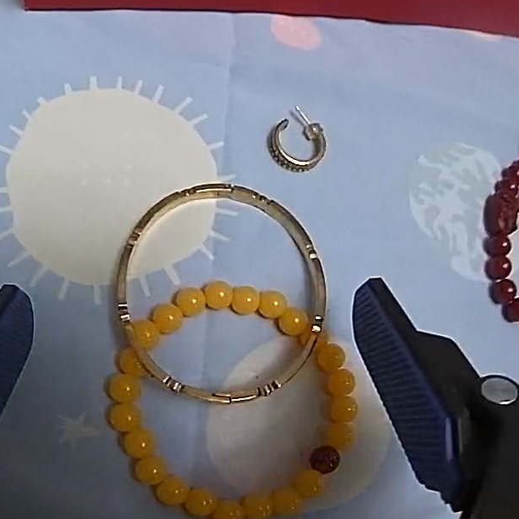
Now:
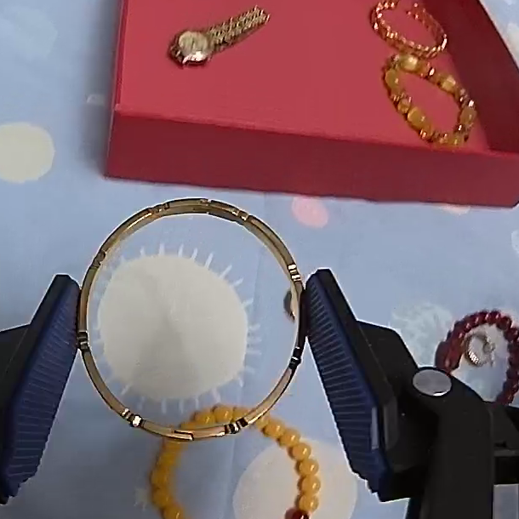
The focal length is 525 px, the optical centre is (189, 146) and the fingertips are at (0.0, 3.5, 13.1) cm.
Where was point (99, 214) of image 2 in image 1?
[16, 56]
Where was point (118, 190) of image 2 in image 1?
[41, 24]
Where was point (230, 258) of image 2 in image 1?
[188, 90]
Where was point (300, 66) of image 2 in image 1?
out of view
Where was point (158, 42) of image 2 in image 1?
out of view
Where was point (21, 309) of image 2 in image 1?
out of view
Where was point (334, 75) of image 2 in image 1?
out of view
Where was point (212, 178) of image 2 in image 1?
out of view
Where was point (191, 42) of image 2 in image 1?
out of view
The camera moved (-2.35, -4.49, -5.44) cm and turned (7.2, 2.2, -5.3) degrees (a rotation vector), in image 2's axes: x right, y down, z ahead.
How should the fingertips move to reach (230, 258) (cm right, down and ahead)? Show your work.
Match in image 1: (188, 90)
Lens distortion: small
Without the rotation = (188, 90) rotated by (-7.2, -2.2, 5.3) degrees = (170, 155)
Disparity in y = 155 − 258 = -103 px
Pixels from centre = 155 − 146 = 9 px
Depth = (focal length × move down − pixels from centre × move ahead) / disparity = (525 × (-4.49) − 9 × (-5.44)) / (-103) = (-2357.25 − (-48.96)) / (-103) = -2308.29 / (-103) = 22.4 cm
Right of the camera = (x − centre x) × depth / focal length = (230 − 189) × 22.4 / 525 = 1.7 cm
Down from the camera = (y − centre y) × depth / focal length = (258 − 146) × 22.4 / 525 = 4.8 cm
Offset = (right, down, depth) − fingertips = (1.7, 4.8, 22.4) − (0.0, 3.5, 13.1) = (1.7, 1.3, 9.3) cm
Is that point where the fingertips would close? no
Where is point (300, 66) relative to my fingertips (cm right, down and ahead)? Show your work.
Match in image 1: out of view, so can't triangulate
Depth by eye ≈ 30.4 cm
Right of the camera ≈ 6.6 cm
Down from the camera ≈ -4.7 cm
Offset = (right, down, depth) − fingertips = (6.6, -4.7, 30.4) − (0.0, 3.5, 13.1) = (6.6, -8.2, 17.3) cm
Is that point where the fingertips would close? no
